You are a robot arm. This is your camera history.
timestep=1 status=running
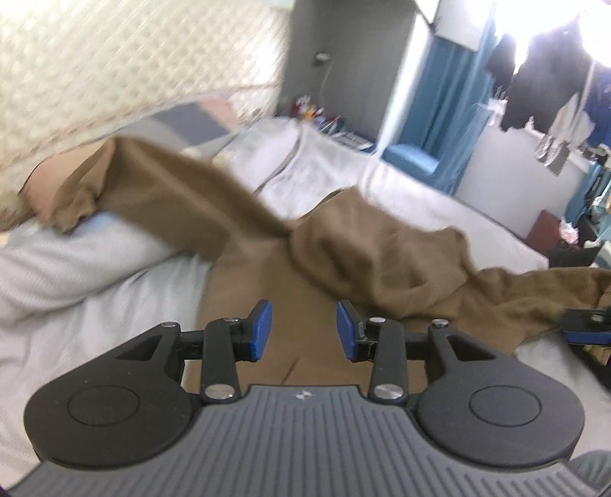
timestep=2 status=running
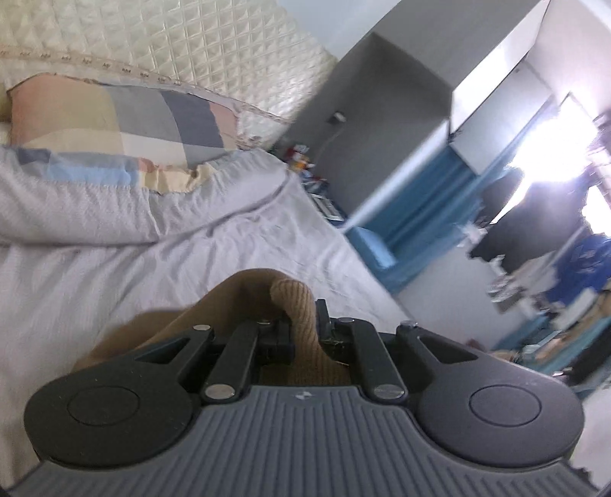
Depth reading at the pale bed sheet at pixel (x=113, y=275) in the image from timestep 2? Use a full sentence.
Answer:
The range from the camera to the pale bed sheet at pixel (x=113, y=275) in the image from timestep 2 is 35 centimeters.
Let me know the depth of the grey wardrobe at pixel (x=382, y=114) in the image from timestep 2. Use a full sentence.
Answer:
The depth of the grey wardrobe at pixel (x=382, y=114) in the image from timestep 2 is 143 centimeters.
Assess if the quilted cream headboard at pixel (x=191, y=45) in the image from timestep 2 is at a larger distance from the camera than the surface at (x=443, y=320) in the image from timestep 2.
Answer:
no
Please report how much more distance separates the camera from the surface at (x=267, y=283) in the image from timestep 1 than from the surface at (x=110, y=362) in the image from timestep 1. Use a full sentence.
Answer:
Relative to the camera, the surface at (x=267, y=283) in the image from timestep 1 is deeper than the surface at (x=110, y=362) in the image from timestep 1 by 39 centimeters.
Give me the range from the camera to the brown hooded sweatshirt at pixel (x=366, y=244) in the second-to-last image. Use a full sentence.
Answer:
From where the picture was taken, the brown hooded sweatshirt at pixel (x=366, y=244) in the second-to-last image is about 47 centimeters away.
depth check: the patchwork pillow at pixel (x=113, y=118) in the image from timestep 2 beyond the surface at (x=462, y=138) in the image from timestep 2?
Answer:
no
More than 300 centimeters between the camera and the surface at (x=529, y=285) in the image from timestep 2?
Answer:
no
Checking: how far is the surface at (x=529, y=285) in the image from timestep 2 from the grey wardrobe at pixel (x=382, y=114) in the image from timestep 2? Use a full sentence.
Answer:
The surface at (x=529, y=285) in the image from timestep 2 and the grey wardrobe at pixel (x=382, y=114) in the image from timestep 2 are 139 centimeters apart.
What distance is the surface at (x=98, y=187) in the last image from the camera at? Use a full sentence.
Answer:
Looking through the camera, the surface at (x=98, y=187) in the last image is about 34 centimeters away.
